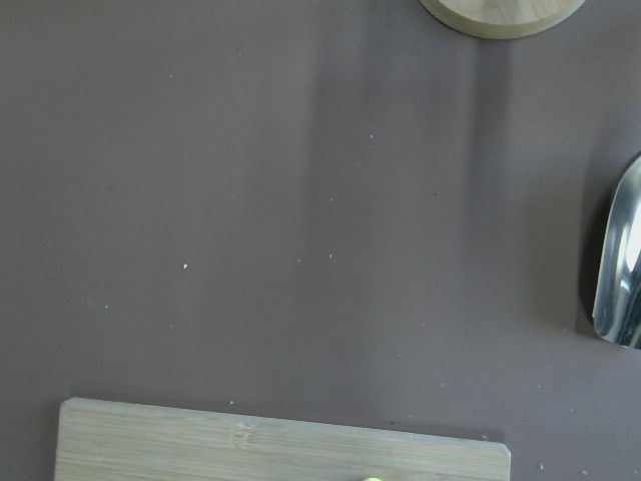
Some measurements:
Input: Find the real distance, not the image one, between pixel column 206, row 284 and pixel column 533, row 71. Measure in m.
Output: The Euclidean distance from pixel column 206, row 284 to pixel column 533, row 71 measures 0.294 m.
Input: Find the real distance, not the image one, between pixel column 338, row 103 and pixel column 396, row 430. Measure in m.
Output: The Euclidean distance from pixel column 338, row 103 to pixel column 396, row 430 measures 0.248 m.
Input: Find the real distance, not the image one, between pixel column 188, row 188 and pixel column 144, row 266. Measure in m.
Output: The Euclidean distance from pixel column 188, row 188 to pixel column 144, row 266 measures 0.070 m.
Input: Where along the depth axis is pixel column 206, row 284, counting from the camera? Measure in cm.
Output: The camera is separated from pixel column 206, row 284 by 36.0 cm.
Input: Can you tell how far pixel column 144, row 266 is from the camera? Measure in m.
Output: The z-distance from the camera to pixel column 144, row 266 is 0.367 m.
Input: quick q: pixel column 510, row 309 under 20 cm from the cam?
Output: nope
